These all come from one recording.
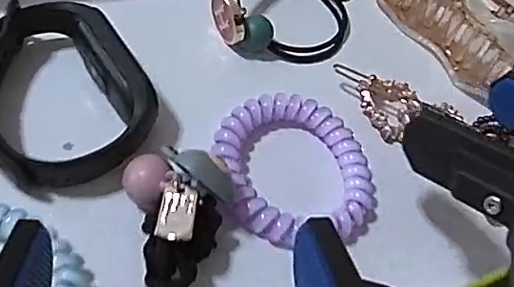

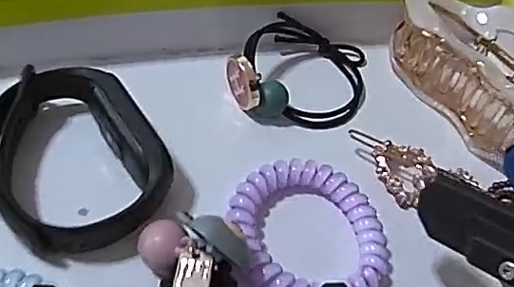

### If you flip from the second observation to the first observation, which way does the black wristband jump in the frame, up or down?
Up.

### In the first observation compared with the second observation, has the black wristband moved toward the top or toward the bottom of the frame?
Toward the top.

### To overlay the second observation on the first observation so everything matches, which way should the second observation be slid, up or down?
Up.

